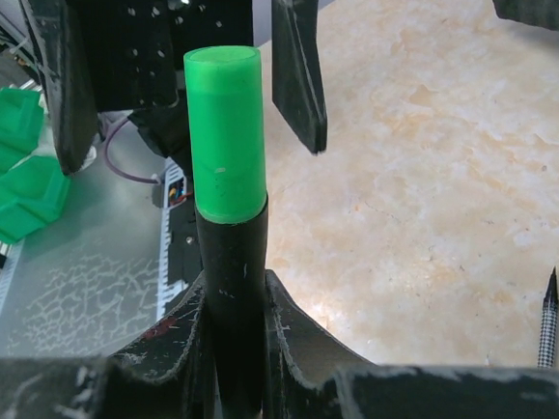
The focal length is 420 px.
Tell me how far into the scene pixel column 206, row 118 sits, measured from the camera. [metres] It's 0.077 meters away.
Do you think pixel column 437, row 155 or pixel column 321, row 99 is closer to the camera? Looks like pixel column 321, row 99.
Let me know the depth of pixel column 142, row 404. [metres] Approximately 0.044 meters.
Need the farther of pixel column 121, row 160 and pixel column 440, row 334 from the camera. My answer is pixel column 121, row 160.
Can you measure pixel column 437, row 155 to pixel column 121, row 160 in metres? Roughly 0.557 meters.
i need the depth for pixel column 470, row 335
[metres] Maybe 0.330 meters.
Pixel column 321, row 99 and pixel column 206, row 118: distance in metres? I get 0.081 meters.
